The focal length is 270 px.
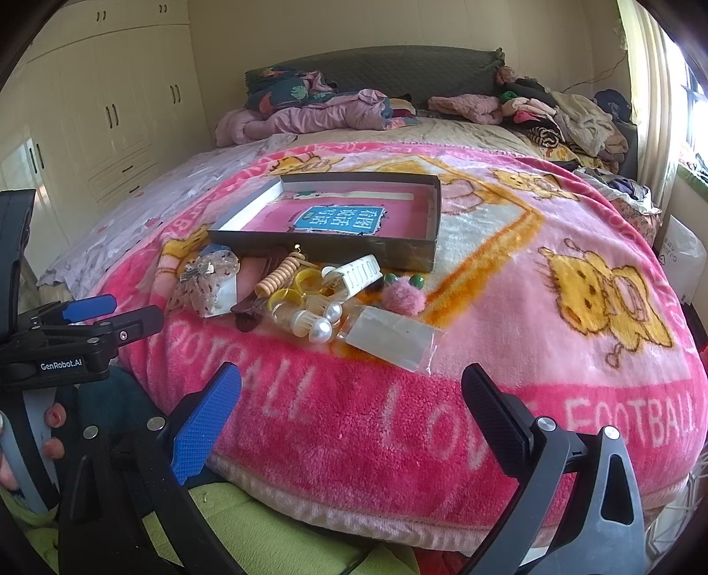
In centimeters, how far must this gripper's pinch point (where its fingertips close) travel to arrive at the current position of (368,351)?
9.3

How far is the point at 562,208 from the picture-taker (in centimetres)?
38.4

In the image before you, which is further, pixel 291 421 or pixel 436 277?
pixel 436 277

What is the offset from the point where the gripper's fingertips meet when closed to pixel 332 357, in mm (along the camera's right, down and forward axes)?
(-18, 21, 98)

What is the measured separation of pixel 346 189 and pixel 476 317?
347mm

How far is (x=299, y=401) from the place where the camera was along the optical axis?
20.1 centimetres

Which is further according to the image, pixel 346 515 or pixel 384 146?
pixel 384 146

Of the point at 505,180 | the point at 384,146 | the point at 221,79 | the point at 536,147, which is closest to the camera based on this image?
the point at 505,180

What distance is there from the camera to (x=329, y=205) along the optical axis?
439 mm

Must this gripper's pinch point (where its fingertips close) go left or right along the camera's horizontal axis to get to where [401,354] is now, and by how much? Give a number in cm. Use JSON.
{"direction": "right", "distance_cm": 3.8}

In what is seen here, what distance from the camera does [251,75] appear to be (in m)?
1.706

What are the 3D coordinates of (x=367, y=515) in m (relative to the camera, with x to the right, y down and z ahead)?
(0.012, 0.168, 0.150)

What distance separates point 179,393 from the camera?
21.6 cm

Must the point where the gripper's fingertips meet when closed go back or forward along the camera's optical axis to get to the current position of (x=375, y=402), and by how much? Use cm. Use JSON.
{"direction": "forward", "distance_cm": 6.2}

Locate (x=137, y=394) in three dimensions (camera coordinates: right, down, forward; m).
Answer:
(-0.246, 0.120, 0.223)

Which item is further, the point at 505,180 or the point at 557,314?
the point at 505,180

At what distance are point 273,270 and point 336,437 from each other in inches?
7.74

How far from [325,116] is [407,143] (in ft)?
2.431

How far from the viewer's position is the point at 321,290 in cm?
26.7

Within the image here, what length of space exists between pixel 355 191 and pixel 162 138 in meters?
2.588

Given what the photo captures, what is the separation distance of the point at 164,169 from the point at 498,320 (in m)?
2.862

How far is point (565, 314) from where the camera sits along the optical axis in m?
0.213

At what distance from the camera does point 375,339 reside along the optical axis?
22.3 cm

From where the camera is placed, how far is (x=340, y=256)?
304mm

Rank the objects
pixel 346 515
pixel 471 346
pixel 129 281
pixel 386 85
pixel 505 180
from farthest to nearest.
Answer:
pixel 386 85 → pixel 505 180 → pixel 129 281 → pixel 471 346 → pixel 346 515

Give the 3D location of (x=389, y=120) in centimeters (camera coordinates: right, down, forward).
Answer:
(19.4, -87.2, 119.2)

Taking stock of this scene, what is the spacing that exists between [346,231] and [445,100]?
1.629 metres
